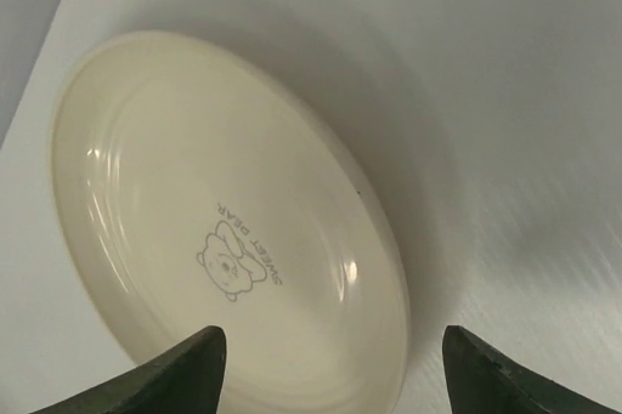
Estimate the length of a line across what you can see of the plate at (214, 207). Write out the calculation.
Physical size ≈ 19.4 cm
Edge pixels: (68, 81), (393, 406)
Size in the image = √((393 - 68)² + (406 - 81)²) = 460 px
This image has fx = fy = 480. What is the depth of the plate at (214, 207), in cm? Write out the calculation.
Distance from the camera = focal length × physical size / size in the image = 480 × 19.4 / 460 = 20.2 cm
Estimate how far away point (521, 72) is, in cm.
13.3
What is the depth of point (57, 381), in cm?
42.2
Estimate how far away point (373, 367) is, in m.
0.209
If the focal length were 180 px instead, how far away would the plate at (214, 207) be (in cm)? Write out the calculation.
Distance from the camera = focal length × physical size / size in the image = 180 × 19.4 / 460 = 7.6 cm
